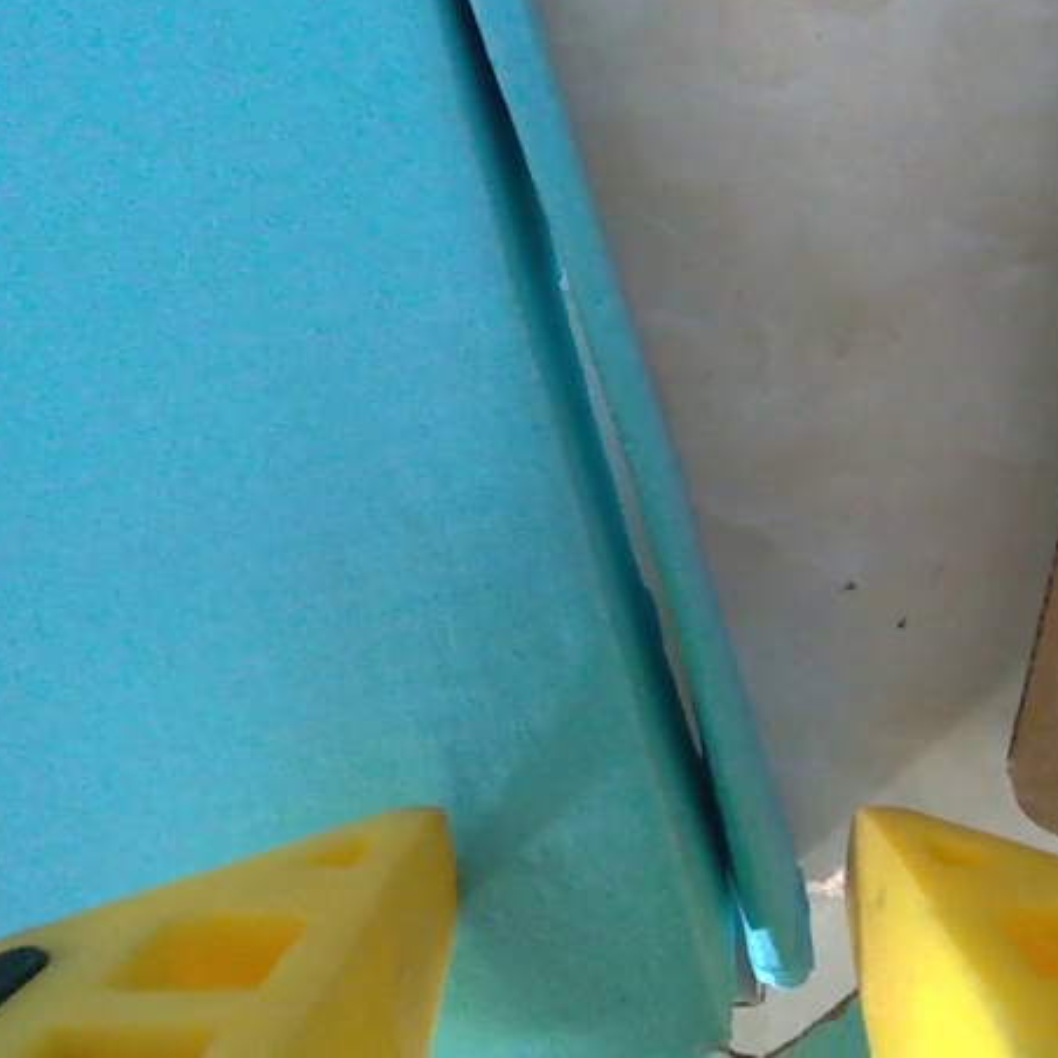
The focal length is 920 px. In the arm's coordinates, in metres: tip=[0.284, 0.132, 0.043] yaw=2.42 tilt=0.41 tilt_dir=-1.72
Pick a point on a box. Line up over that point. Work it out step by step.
Box: at (200, 403)
Going straight down, the gripper lands at: (672, 807)
Error right in the picture ≈ -0.059 m
Error up in the picture ≈ 0.045 m
Picture right, in the arm's axes = (cos(yaw), sin(yaw)) = (cos(2.42), sin(2.42)) = (-0.751, 0.661)
Picture up, in the arm's axes = (-sin(yaw), cos(yaw)) = (-0.661, -0.751)
Move = error right * picture right + error up * picture up = -0.059 * (-0.751, 0.661) + 0.045 * (-0.661, -0.751) = (0.015, -0.073) m
Target = tip + move = (0.284, 0.132) + (0.015, -0.073) = (0.299, 0.059) m
Distance to move = sqrt(0.015^2 + (-0.073)^2) = 0.075 m
Already lined up (within 0.02 m)? 0.075 >= 0.02, so no
